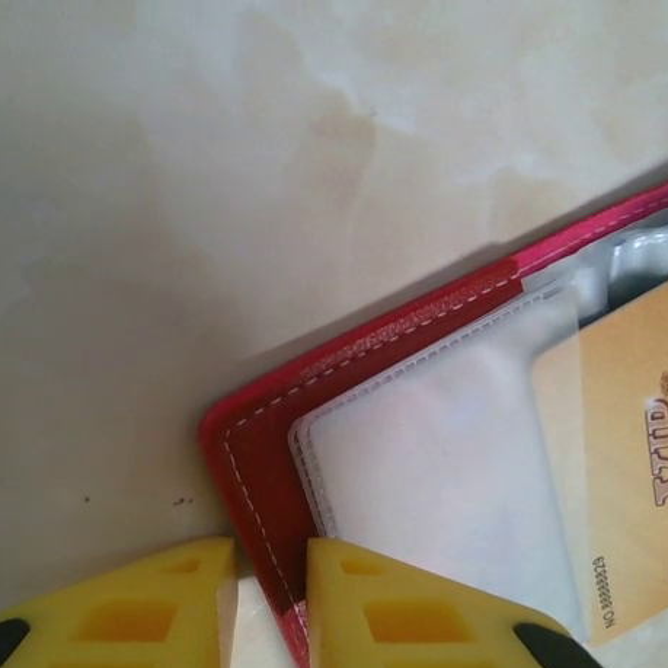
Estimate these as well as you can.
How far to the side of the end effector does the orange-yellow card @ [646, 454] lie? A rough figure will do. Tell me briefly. That's 8 cm right.
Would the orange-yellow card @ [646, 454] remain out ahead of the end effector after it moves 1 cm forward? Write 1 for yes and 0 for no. 1
